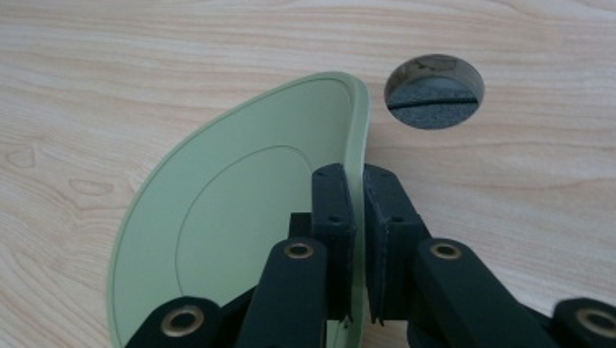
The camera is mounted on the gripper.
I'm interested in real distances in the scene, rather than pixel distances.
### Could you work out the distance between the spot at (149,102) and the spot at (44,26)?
around 17.7 cm

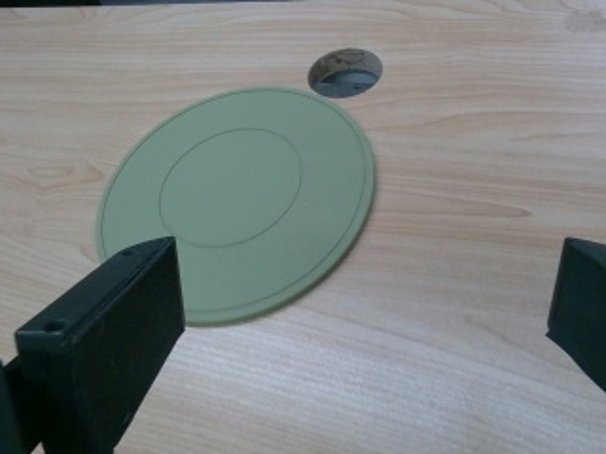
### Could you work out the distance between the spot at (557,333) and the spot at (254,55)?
around 27.6 cm

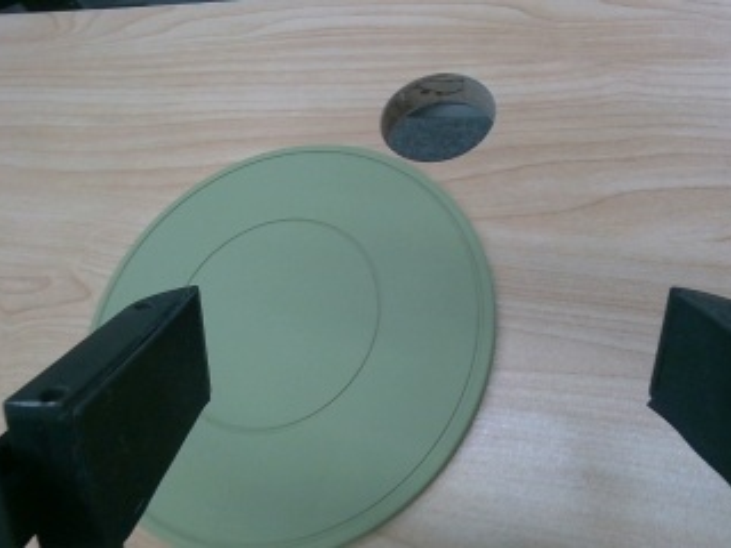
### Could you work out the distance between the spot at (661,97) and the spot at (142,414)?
around 20.9 cm

